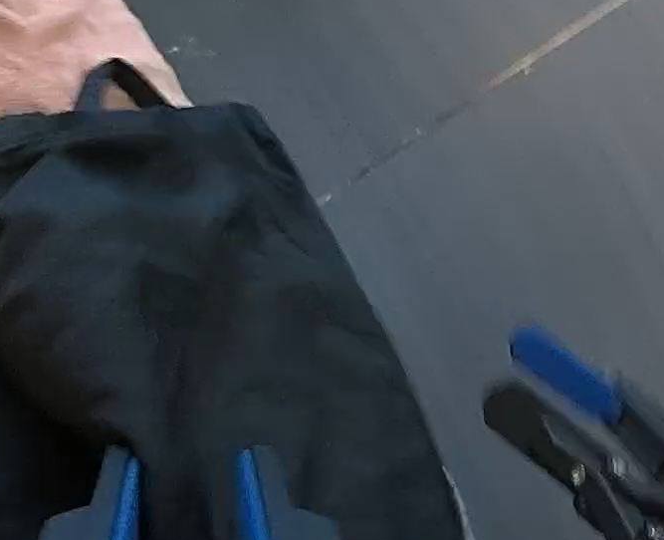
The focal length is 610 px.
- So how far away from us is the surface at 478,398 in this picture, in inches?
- 42.8in.
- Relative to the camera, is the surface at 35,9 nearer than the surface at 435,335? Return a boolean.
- True
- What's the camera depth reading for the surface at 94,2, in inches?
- 12.4in.
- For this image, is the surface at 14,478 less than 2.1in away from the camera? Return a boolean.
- False
